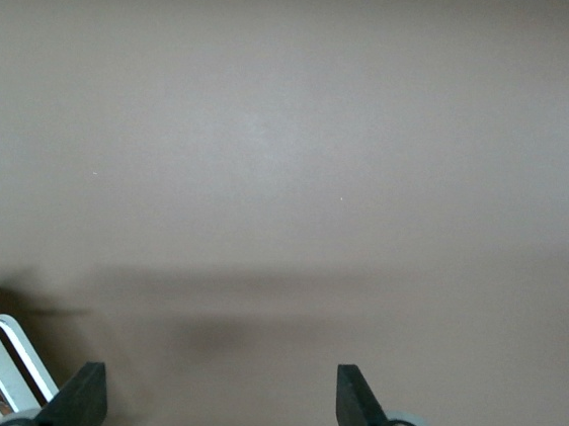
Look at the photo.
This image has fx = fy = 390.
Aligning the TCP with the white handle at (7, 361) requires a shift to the left.
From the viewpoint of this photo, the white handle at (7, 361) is 39 cm away.
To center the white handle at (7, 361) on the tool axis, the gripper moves 23 cm to the left and 12 cm down.
